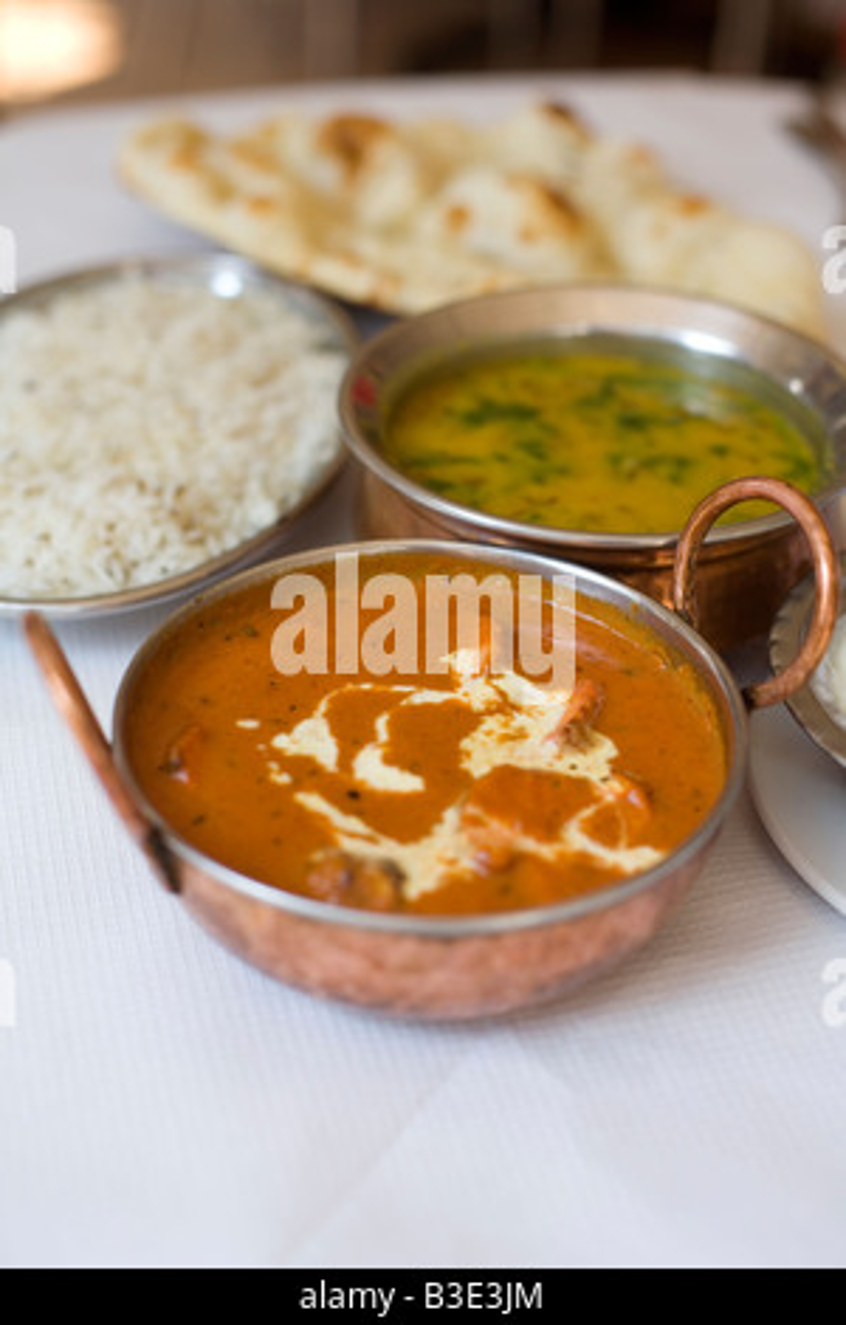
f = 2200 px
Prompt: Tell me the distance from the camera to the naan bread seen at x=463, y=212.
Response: Roughly 74.4 cm.

